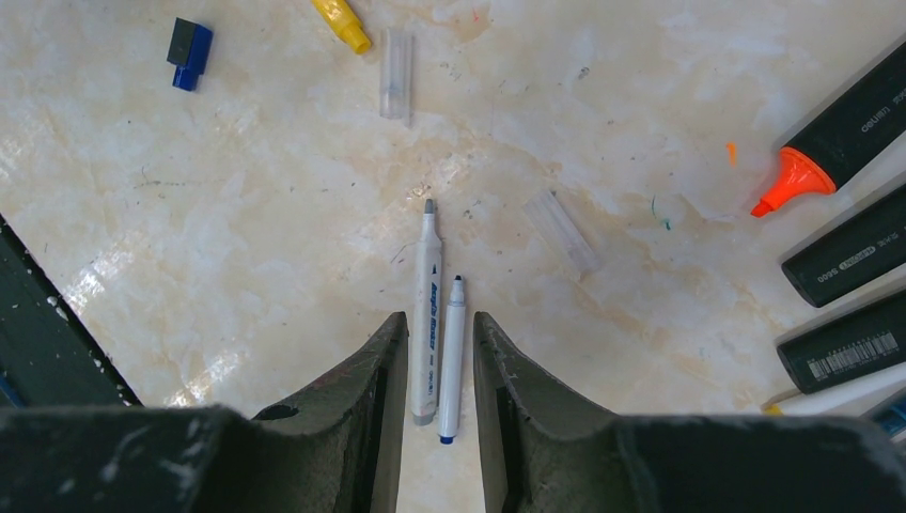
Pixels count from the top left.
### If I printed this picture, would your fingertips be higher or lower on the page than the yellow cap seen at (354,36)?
lower

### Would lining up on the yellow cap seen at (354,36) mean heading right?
nope

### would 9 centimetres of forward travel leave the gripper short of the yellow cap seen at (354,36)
yep

